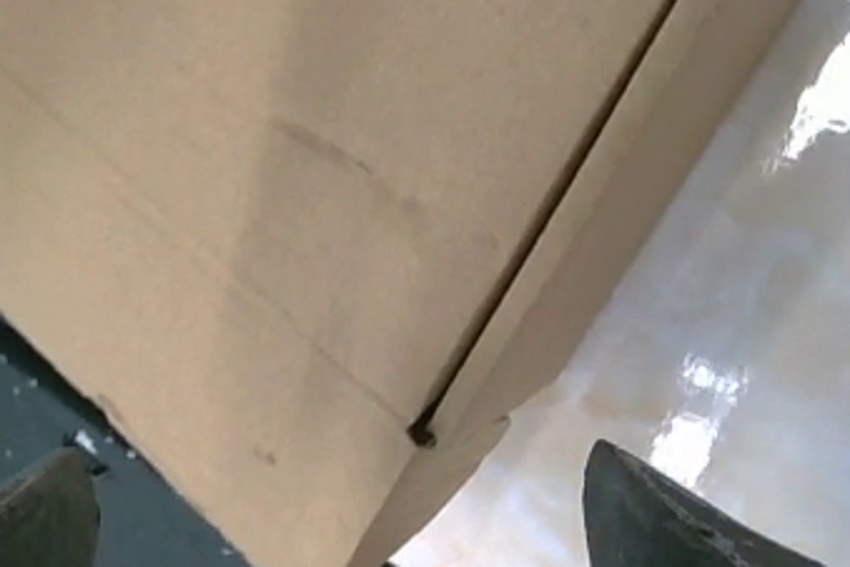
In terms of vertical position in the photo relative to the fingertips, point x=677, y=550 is further down.
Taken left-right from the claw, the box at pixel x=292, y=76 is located 0.3 inches left.
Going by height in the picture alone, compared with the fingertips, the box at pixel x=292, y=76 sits higher.
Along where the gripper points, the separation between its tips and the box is 2.5 inches.
